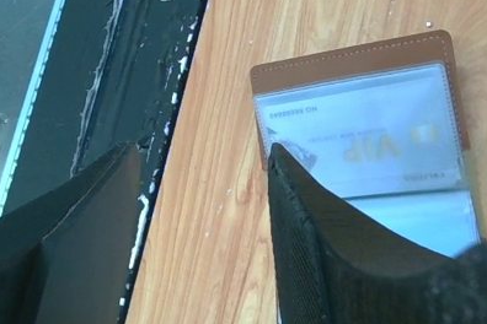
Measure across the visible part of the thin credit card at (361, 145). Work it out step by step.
Actual size ≈ 6.0 cm
Edges: (349, 78), (370, 194)
Apparent size = √((370 - 349)² + (194 - 78)²) = 118 px
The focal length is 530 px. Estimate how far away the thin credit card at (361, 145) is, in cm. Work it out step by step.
Depth = focal length · actual size / apparent size = 530 · 6.0 / 118 = 26.9 cm
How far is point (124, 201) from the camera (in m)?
0.126
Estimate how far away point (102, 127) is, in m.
0.359
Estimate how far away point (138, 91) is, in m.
0.355
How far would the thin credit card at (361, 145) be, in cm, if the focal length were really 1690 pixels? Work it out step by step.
Depth = focal length · actual size / apparent size = 1690 · 6.0 / 118 = 85.9 cm
